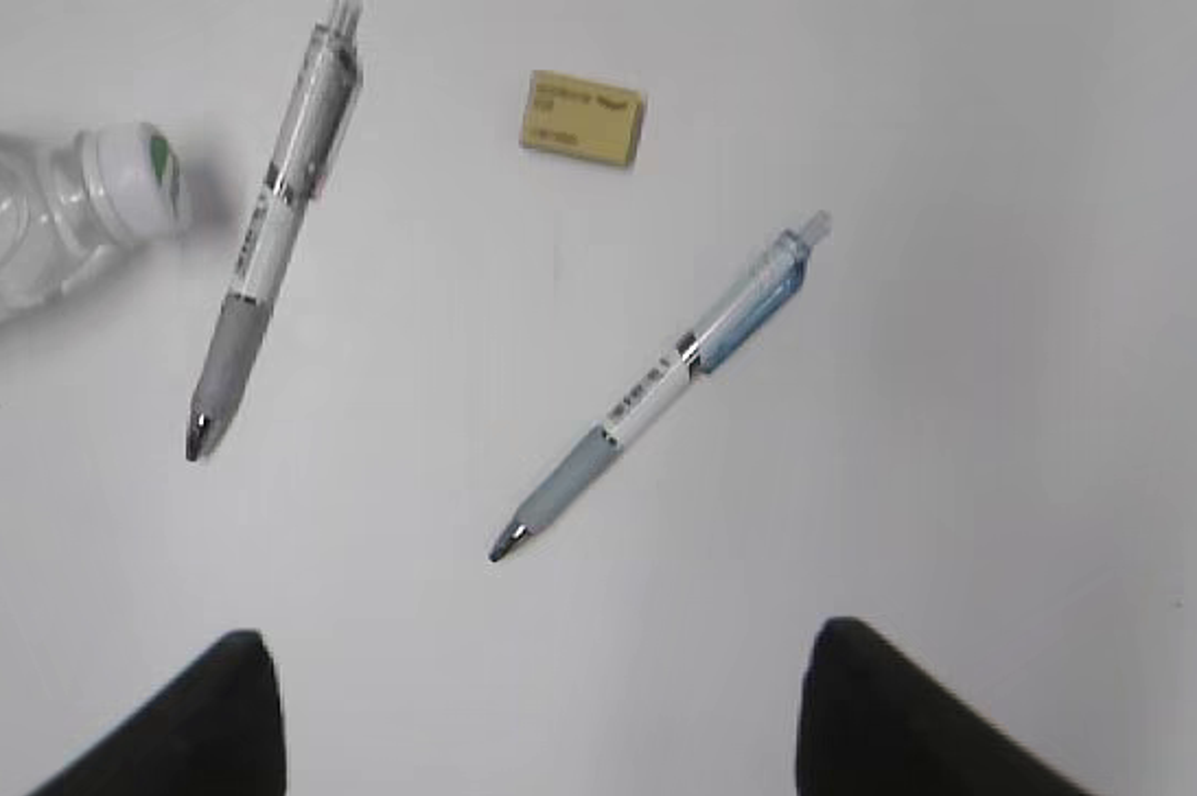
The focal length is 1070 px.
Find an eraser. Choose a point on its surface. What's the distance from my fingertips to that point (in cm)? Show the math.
Where the fingertips would meet: pixel (547, 709), depth ≈ 12.1 cm
Eraser: pixel (576, 119), depth ≈ 31.0 cm
Forward = object depth − fingertip depth = 31.0 − 12.1 = 18.9 cm
Right of the fingertips ≈ 0.7 cm
Down from the fingertips ≈ -13.1 cm
Straight-line distance = √(forward² + right² + down²) = √(18.9² + 0.7² + (-13.1)²) = 23.0 cm
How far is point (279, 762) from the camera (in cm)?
11.7
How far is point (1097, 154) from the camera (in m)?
0.320
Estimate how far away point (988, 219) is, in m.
0.324
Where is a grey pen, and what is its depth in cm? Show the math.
Location: (775, 274)
Edge pixels: (496, 560), (830, 220)
Size in pixels = √((830 − 496)² + (560 − 220)²) = 477 px
Real size ≈ 14.4 cm
Depth = focal length × real size ÷ size in pixels = 1070 × 14.4 ÷ 477 = 32.3 cm
